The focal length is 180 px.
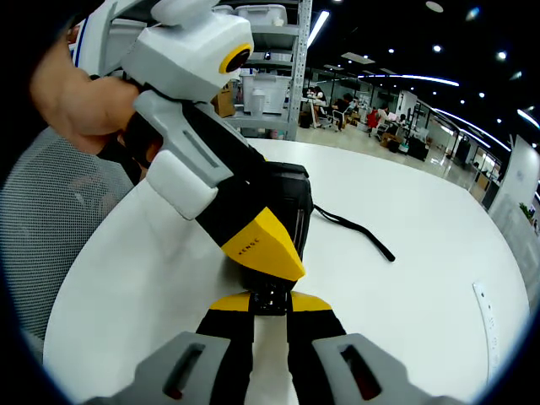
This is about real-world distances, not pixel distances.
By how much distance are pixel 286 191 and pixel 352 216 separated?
15.9 cm

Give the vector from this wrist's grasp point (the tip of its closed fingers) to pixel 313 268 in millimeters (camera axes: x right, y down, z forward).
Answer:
(36, -4, 37)

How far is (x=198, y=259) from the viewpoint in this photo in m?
0.159

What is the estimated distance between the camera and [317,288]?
146 mm

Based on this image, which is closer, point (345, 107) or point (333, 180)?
point (333, 180)

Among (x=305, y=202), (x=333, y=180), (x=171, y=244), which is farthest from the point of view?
(x=333, y=180)

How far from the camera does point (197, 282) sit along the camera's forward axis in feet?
0.459

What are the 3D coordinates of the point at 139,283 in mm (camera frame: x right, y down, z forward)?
(-127, 72, 124)

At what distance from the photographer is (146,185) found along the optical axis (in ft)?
0.834

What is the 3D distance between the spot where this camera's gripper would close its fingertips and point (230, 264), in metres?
0.056

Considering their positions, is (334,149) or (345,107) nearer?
(334,149)

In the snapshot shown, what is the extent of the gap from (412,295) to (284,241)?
17.0cm

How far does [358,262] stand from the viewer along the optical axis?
0.170m

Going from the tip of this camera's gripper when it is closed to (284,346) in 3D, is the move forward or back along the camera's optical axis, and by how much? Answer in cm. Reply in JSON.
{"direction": "back", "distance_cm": 2.2}

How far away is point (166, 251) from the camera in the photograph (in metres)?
0.160

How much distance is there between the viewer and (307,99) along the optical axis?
365.1 cm

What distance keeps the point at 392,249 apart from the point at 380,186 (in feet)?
0.568

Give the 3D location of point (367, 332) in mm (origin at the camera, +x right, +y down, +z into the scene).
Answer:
(81, 105, 109)

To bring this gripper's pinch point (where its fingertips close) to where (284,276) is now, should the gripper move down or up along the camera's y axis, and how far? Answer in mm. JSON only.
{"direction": "up", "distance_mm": 23}

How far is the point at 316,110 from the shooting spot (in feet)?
12.897

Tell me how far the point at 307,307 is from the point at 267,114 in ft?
3.836

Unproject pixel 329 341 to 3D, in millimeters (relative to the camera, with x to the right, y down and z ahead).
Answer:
(22, 52, 53)

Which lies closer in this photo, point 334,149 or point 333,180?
point 333,180

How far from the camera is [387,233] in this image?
20.9 cm

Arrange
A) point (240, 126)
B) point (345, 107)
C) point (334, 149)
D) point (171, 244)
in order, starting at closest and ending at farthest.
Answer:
point (171, 244) → point (334, 149) → point (240, 126) → point (345, 107)

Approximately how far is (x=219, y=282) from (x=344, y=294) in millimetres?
114

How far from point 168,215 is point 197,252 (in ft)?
0.255
